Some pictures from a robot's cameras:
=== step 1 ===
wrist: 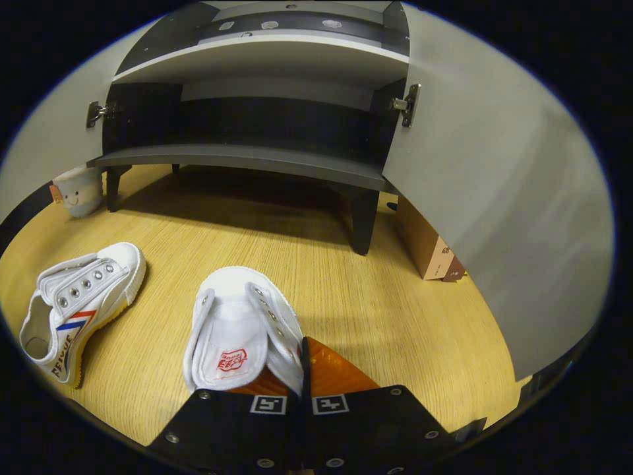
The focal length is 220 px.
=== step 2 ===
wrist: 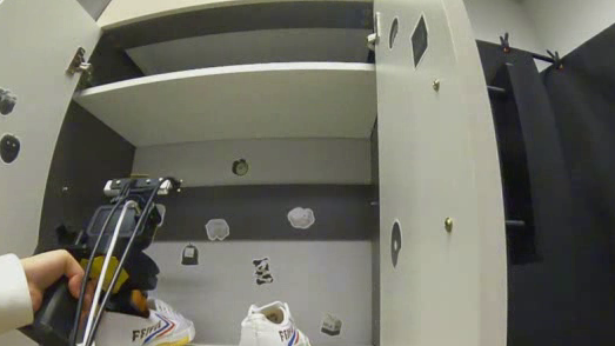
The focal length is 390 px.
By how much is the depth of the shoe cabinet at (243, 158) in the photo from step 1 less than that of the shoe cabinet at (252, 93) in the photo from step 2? 363 mm
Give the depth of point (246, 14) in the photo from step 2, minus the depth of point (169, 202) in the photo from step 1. 263 mm
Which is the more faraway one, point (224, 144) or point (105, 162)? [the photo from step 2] point (224, 144)
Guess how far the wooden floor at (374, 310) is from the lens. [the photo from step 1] 226 mm
